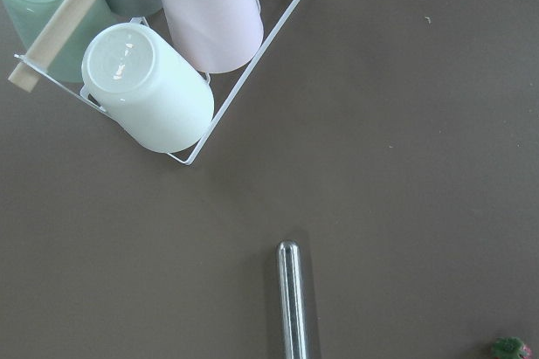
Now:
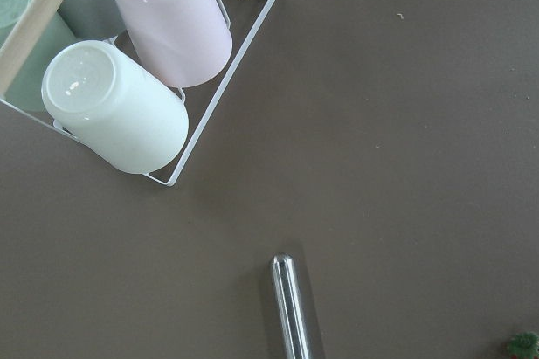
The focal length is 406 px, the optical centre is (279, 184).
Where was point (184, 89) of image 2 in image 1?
[212, 74]
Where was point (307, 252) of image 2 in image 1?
[312, 241]
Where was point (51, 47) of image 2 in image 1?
[90, 24]
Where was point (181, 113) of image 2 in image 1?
[208, 100]
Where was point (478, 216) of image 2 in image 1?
[479, 223]
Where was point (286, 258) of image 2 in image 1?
[293, 246]
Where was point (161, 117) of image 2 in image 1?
[190, 102]
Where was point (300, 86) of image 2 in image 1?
[323, 79]
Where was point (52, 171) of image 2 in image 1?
[75, 138]
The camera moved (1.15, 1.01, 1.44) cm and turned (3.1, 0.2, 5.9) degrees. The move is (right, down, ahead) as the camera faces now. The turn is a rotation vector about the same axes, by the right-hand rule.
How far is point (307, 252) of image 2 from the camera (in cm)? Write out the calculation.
Same point in image 1: (312, 241)
Lens distortion: small
With the camera's turn undone = (312, 241) rotated by (-3.1, -0.2, -5.9) degrees = (318, 260)
Shift in x = 318 - 307 = 11 px
Pixels from centre = 318 - 279 = 39 px
Depth = (focal length * move right - pixels from centre * move ahead) / shift = (406 * 1.15 - 39 * 1.44) / 11 = (466.9 - 56.16) / 11 = 410.74 / 11 = 37.3 cm
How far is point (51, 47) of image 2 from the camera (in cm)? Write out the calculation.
Same point in image 1: (90, 24)
Lens distortion: small
With the camera's turn undone = (90, 24) rotated by (-3.1, -0.2, -5.9) degrees = (78, 68)
Shift in x = 78 - 51 = 27 px
Pixels from centre = 78 - 279 = -201 px
Depth = (focal length * move right - pixels from centre * move ahead) / shift = (406 * 1.15 - (-201) * 1.44) / 27 = (466.9 - (-289.44)) / 27 = 756.34 / 27 = 28.0 cm
